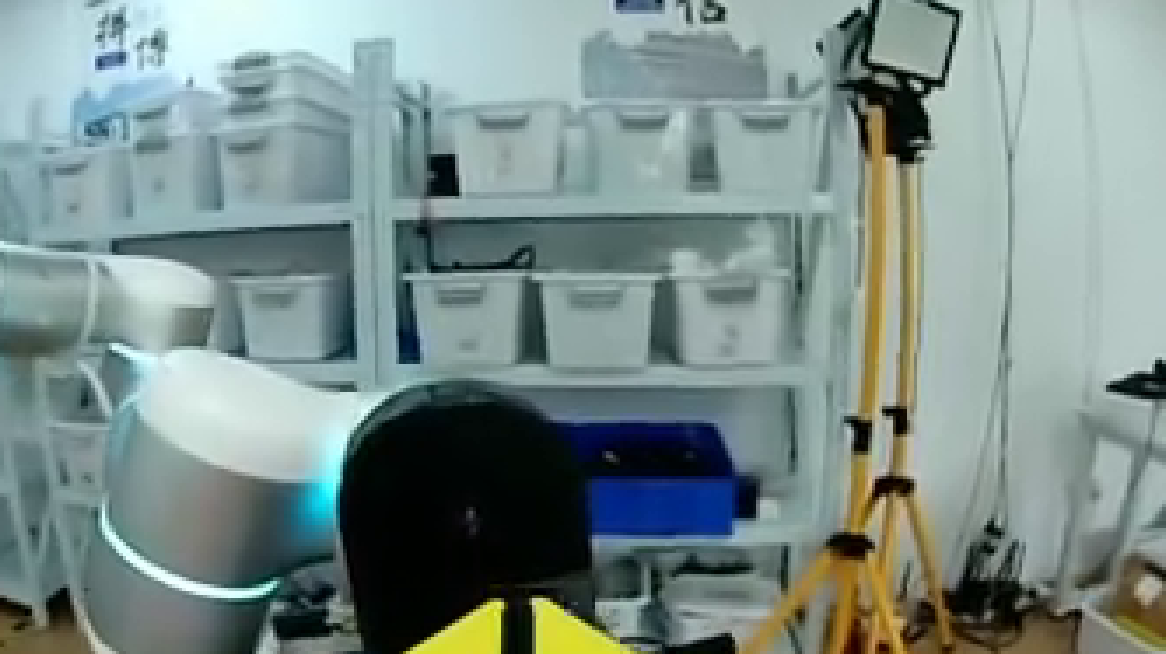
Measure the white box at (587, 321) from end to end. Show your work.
Physical size: about 24.7 cm
Opposite edges: (544, 321), (649, 321)
Size in the image = 649 - 544 = 105 px
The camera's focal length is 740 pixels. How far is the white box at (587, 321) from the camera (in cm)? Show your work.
Distance from the camera = focal length * physical size / size in the image = 740 * 24.7 / 105 = 174.1 cm
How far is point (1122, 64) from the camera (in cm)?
201.4
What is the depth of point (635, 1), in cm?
219.9
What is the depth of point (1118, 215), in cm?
209.0
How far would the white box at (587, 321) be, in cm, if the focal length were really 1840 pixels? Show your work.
Distance from the camera = focal length * physical size / size in the image = 1840 * 24.7 / 105 = 432.8 cm
